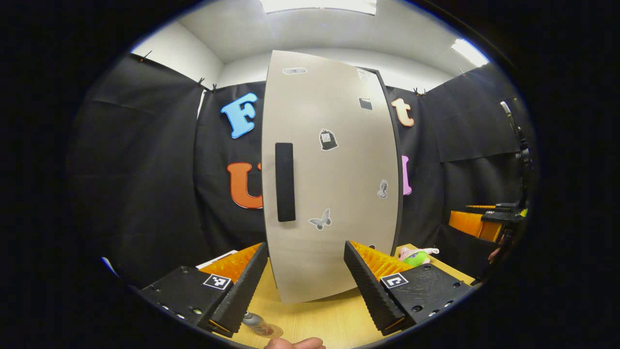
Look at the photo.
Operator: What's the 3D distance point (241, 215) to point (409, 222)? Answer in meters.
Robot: 1.05m
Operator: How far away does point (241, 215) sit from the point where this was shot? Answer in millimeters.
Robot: 791mm
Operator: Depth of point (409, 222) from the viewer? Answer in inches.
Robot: 32in
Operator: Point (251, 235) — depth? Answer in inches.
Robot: 31in
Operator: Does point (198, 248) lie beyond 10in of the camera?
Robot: Yes
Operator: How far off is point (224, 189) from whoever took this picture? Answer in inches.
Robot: 32in
